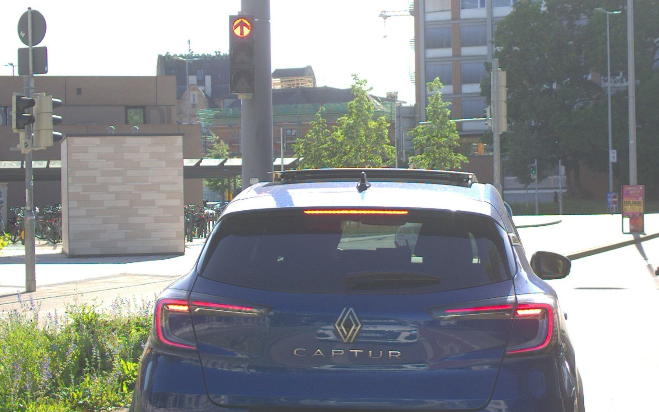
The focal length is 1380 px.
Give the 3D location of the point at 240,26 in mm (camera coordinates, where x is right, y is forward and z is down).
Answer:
(-904, 14026, -1810)

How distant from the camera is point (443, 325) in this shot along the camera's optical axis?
16.0ft

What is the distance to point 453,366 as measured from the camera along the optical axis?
4.94 metres

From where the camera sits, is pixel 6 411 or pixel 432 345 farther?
pixel 6 411

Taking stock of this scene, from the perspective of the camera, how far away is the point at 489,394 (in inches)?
193

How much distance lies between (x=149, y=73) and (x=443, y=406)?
66.5 meters

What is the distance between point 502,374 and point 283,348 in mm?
797

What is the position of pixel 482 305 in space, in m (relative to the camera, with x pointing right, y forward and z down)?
(0.56, 4.99, 0.36)

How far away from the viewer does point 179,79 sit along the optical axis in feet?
231

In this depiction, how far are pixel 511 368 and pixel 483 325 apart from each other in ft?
0.61

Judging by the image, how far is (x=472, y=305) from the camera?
498 cm

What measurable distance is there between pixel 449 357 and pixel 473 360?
0.09 metres

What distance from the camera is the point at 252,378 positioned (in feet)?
16.5

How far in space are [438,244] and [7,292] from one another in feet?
57.4

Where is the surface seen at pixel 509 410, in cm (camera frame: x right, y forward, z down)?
(64, 489, 72)

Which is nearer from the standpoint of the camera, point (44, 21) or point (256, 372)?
point (256, 372)

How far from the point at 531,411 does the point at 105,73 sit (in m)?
66.4

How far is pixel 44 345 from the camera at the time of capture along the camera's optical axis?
1042 cm

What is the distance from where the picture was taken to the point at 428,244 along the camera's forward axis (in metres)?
5.22

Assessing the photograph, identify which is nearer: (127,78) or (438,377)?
(438,377)

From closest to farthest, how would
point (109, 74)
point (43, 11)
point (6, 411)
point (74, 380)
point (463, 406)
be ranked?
point (463, 406) < point (6, 411) < point (74, 380) < point (43, 11) < point (109, 74)

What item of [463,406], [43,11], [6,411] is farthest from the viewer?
[43,11]

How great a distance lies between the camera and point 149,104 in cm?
7042
